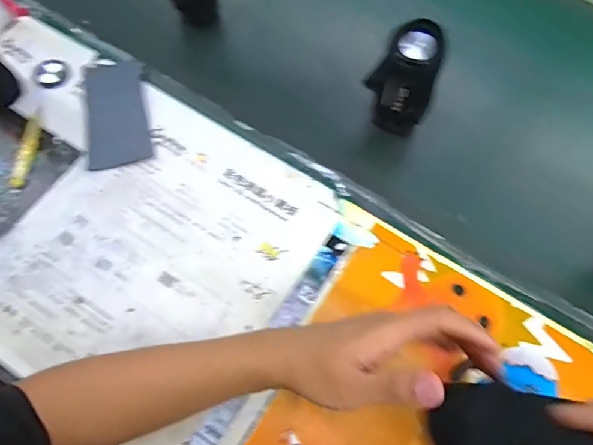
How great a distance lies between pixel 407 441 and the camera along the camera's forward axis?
43.1 cm

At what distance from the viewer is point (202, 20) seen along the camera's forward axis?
681 mm

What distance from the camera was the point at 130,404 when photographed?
14.66 inches

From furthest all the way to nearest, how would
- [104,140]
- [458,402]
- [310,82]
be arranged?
1. [310,82]
2. [104,140]
3. [458,402]

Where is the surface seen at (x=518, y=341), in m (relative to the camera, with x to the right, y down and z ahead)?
(0.250, 0.134, 0.470)

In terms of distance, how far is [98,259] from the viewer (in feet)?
1.702

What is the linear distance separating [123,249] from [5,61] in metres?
0.337

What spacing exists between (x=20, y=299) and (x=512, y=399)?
504 mm

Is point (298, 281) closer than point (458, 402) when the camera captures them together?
No

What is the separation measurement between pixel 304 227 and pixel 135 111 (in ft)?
0.916

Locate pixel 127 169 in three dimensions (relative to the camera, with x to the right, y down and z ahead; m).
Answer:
(-0.212, -0.066, 0.557)

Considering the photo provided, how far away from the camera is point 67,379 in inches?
14.69

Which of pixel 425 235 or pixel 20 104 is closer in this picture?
pixel 425 235

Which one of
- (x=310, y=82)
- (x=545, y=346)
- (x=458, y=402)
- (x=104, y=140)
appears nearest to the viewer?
(x=458, y=402)

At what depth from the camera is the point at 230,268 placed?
20.20 inches

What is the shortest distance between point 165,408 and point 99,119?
0.399 meters

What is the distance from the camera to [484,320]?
1.563 ft

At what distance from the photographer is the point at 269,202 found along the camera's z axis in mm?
539

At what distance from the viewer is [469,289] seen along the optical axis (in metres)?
0.495

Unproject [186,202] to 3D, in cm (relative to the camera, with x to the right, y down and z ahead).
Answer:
(-13.7, -2.5, 54.8)

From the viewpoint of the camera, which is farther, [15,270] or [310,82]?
[310,82]

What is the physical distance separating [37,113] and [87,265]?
0.227 meters
